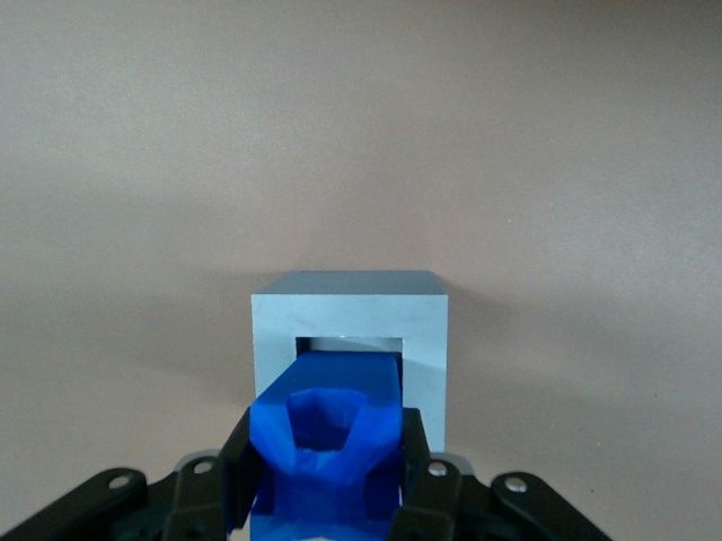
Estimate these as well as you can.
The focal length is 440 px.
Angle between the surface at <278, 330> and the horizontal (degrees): 2°
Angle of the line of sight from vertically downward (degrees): 8°
